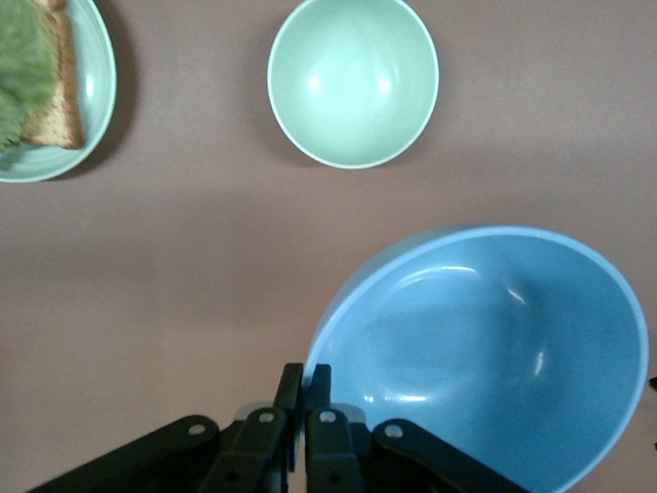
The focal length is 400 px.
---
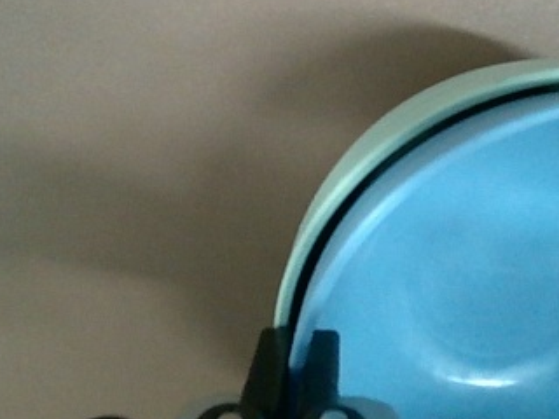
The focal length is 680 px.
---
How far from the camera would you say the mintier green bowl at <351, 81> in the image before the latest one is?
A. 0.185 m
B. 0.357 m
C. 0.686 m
B. 0.357 m

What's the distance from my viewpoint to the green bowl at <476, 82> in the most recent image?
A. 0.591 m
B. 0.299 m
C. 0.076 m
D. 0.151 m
D. 0.151 m

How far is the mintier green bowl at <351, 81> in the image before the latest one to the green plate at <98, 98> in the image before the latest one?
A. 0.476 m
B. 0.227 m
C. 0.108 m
B. 0.227 m

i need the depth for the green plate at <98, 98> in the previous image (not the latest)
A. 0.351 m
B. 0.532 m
A. 0.351 m

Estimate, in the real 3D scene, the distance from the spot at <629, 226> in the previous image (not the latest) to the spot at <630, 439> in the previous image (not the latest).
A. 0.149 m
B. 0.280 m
B. 0.280 m

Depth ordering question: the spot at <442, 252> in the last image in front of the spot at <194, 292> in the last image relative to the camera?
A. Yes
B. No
A. Yes

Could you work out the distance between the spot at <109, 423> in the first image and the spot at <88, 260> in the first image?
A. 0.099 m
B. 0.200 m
B. 0.200 m

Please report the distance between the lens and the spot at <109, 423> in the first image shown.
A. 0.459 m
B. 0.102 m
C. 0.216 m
A. 0.459 m

